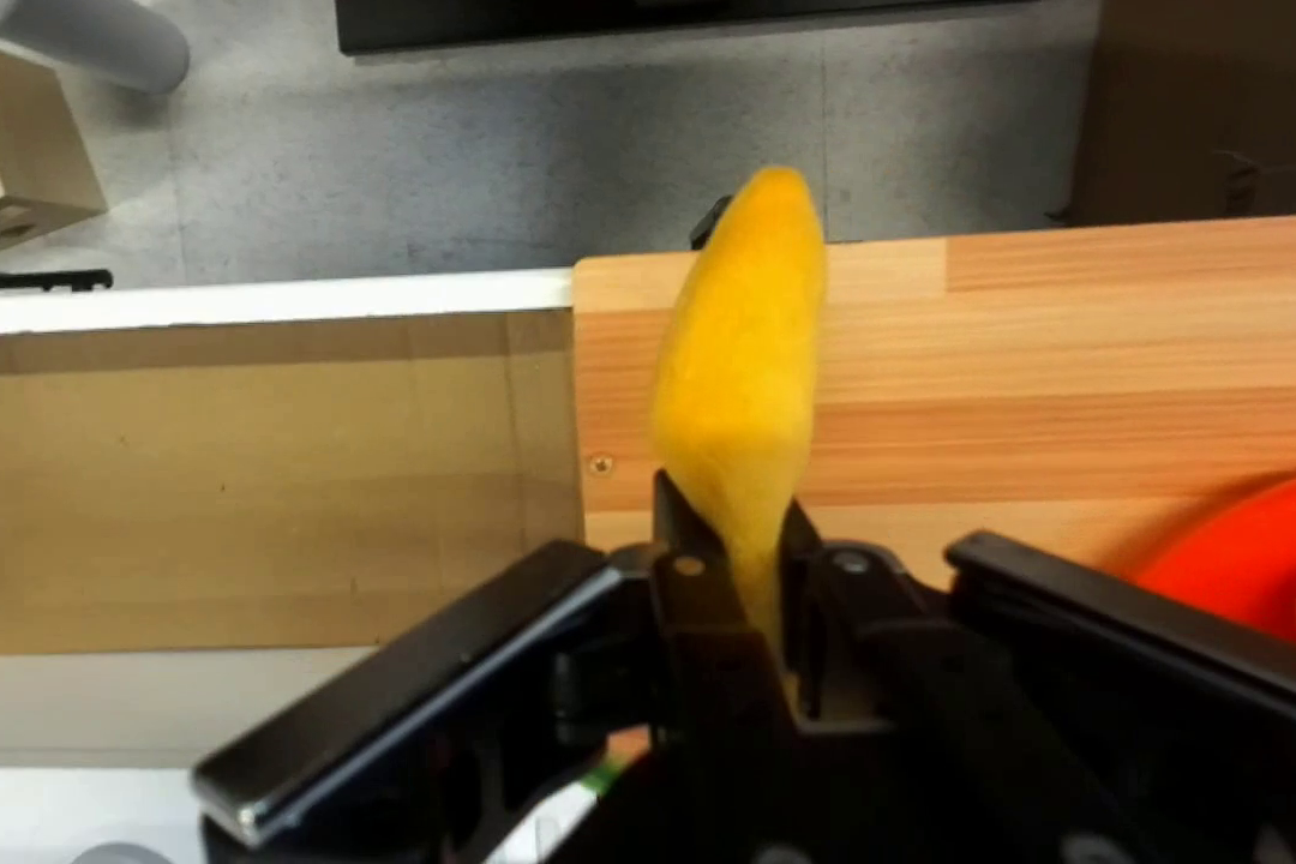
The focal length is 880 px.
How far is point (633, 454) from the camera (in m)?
0.276
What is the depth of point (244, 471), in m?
0.386
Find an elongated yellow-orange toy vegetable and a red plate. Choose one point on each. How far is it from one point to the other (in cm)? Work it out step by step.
Elongated yellow-orange toy vegetable: pixel (732, 421), depth ≈ 15.2 cm
Red plate: pixel (1234, 571), depth ≈ 25.2 cm
Difference across the image ≈ 16.5 cm
Depth difference = 25.2 - 15.2 = 10.0 cm
Straight-line distance = sqrt(difference across the image^2 + depth difference^2) = sqrt(16.5^2 + 10.0^2) = 19.3 cm
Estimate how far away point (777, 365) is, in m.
0.156
